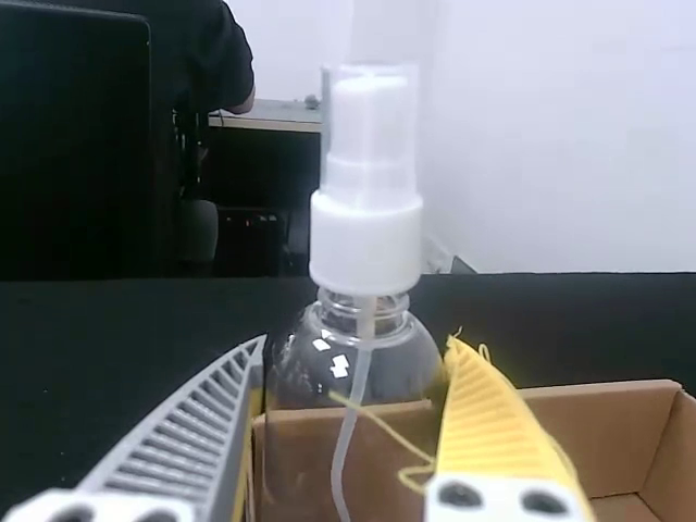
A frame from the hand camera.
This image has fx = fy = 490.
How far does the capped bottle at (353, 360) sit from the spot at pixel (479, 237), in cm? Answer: 116.1 cm.
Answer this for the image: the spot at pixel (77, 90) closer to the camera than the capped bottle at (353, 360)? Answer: No.
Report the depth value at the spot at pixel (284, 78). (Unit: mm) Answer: 1616 mm.
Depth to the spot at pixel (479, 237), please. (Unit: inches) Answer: 47.7 in.
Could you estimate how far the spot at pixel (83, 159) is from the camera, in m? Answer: 0.538 m.
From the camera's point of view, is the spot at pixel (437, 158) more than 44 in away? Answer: Yes.
